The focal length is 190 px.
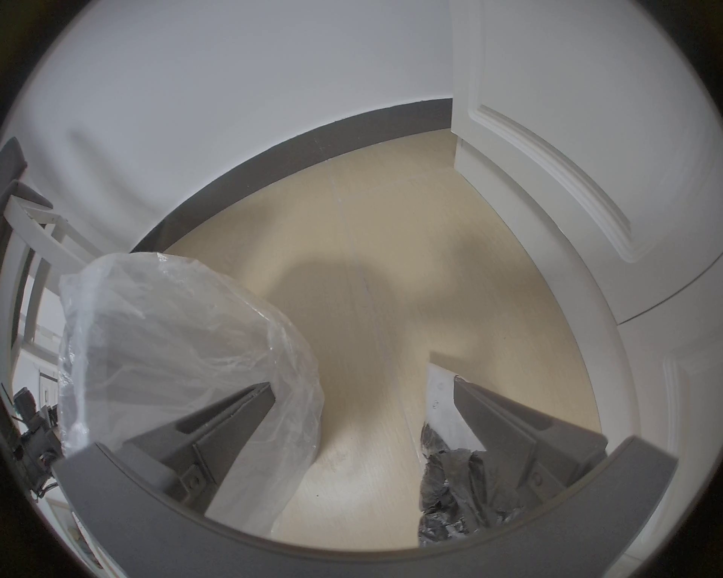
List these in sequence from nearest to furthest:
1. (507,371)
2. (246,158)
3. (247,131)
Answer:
(507,371), (247,131), (246,158)

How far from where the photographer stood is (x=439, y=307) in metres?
0.250

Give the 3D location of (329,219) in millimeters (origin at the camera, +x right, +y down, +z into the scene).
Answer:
(-62, -136, 364)

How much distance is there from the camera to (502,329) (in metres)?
0.218

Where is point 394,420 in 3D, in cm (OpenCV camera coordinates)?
(3.9, 15.5, 20.2)

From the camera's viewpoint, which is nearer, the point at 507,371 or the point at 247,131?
the point at 507,371

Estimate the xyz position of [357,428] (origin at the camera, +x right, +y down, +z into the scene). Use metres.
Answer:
(-0.004, 0.169, 0.206)

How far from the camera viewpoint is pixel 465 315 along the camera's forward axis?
23.7 cm

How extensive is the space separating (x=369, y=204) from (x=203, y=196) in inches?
19.25

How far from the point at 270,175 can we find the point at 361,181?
26.9cm

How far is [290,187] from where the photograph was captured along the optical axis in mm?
448

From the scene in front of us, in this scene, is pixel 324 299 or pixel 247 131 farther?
pixel 247 131

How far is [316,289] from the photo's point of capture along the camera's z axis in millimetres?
302

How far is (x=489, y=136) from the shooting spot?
0.683ft

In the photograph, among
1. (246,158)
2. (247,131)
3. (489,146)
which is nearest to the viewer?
(489,146)

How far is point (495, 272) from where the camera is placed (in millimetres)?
252

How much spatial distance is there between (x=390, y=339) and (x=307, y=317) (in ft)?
0.416

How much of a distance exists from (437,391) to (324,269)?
9.35 inches

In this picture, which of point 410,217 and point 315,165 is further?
point 315,165

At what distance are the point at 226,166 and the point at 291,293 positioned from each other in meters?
0.417

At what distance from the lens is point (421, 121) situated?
0.416m

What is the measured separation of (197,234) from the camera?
480mm

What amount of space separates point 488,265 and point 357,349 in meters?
0.226
